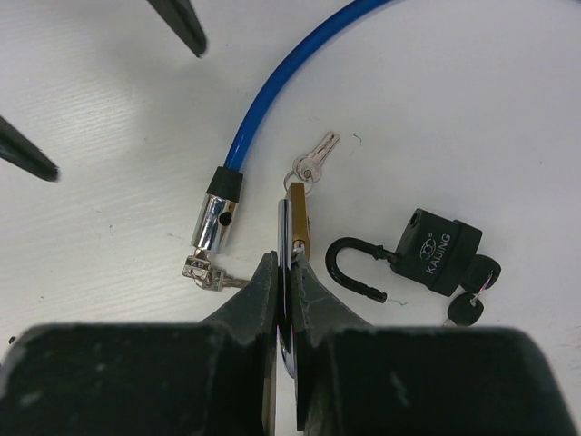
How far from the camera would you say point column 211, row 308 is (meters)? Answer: 0.274 m
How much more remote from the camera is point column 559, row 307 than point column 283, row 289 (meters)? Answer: 0.189 m
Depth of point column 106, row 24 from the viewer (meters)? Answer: 0.251 m
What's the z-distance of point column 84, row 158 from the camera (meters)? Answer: 0.257 m
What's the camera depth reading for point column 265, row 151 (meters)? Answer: 0.268 m
